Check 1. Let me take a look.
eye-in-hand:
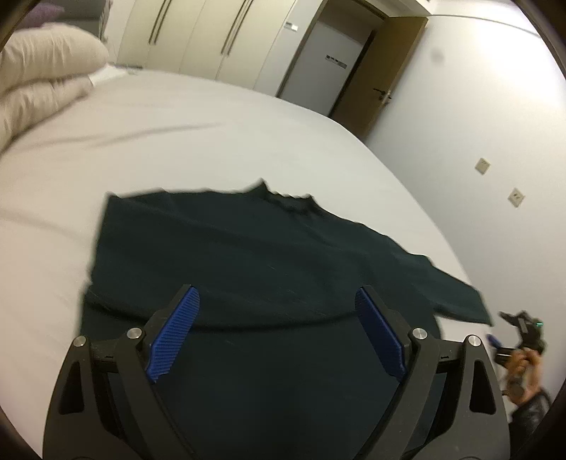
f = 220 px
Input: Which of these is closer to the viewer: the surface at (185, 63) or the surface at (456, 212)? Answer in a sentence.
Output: In the depth comparison of the surface at (185, 63) and the surface at (456, 212), the closer one is the surface at (456, 212).
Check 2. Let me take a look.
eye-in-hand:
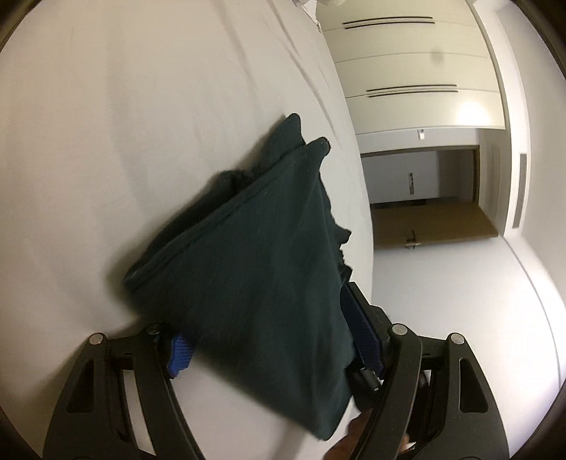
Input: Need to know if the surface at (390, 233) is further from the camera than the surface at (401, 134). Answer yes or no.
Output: Yes
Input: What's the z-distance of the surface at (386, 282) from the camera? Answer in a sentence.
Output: The camera sees the surface at (386, 282) at a depth of 207.0 centimetres.
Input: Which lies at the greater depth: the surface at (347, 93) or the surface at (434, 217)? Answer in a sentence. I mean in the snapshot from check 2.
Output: As for the surface at (347, 93) and the surface at (434, 217), the farther away is the surface at (434, 217).
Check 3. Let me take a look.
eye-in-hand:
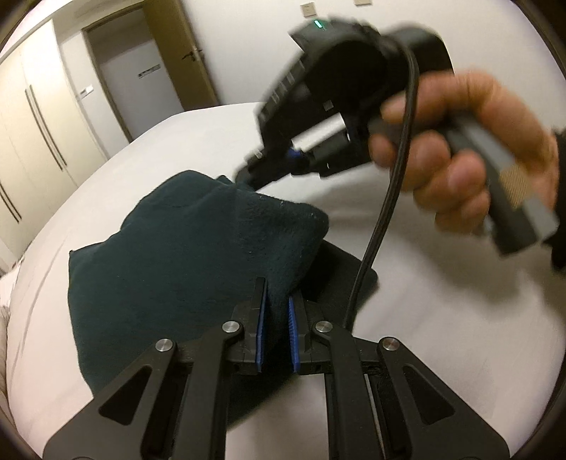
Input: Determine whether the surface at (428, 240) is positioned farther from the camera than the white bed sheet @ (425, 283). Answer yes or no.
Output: Yes
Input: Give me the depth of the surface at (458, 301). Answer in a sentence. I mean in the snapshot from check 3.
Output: The depth of the surface at (458, 301) is 10.3 centimetres.
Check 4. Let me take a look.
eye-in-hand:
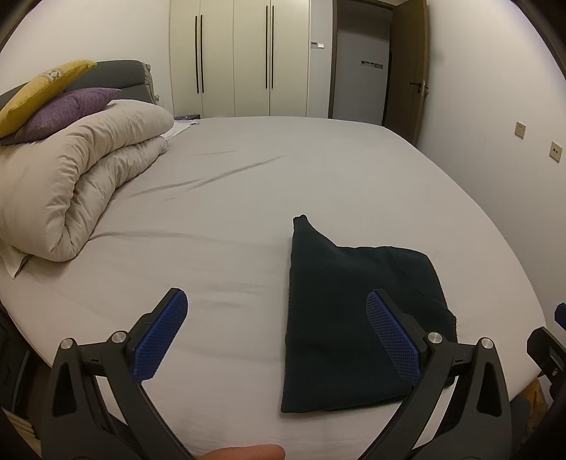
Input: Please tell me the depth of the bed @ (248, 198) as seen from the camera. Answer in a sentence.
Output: Along the camera's viewing axis, the bed @ (248, 198) is 64.0 centimetres out.
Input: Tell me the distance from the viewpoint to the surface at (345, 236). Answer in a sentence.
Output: In camera coordinates, the surface at (345, 236) has a depth of 53.4 centimetres.
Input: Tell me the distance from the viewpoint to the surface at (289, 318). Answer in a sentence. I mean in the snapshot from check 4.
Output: The distance between the lens and the surface at (289, 318) is 33.2 centimetres.
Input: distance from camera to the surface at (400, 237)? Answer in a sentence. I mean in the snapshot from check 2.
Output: The surface at (400, 237) is at a depth of 246.6 centimetres.
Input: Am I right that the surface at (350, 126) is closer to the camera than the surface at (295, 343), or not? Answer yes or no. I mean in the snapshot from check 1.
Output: No
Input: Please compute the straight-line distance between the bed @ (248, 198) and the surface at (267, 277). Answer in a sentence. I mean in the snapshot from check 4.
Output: The estimated distance from the surface at (267, 277) to the bed @ (248, 198) is 29.7 centimetres.
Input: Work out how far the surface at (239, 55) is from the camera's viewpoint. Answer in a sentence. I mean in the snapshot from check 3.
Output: Relative to the camera, the surface at (239, 55) sits at a depth of 148.8 centimetres.
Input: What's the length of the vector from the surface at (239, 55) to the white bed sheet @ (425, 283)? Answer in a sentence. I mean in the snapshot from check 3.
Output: The real-world distance between the surface at (239, 55) and the white bed sheet @ (425, 283) is approximately 218.7 centimetres.
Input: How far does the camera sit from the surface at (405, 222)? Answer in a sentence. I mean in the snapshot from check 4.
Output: The surface at (405, 222) appears at a camera distance of 59.3 centimetres.
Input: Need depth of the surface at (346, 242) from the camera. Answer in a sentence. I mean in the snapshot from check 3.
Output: The z-distance from the camera to the surface at (346, 242) is 16.7 centimetres.
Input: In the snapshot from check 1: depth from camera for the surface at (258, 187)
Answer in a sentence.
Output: The picture puts the surface at (258, 187) at a depth of 35.3 centimetres.
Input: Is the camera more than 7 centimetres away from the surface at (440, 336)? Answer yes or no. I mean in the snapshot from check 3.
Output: Yes
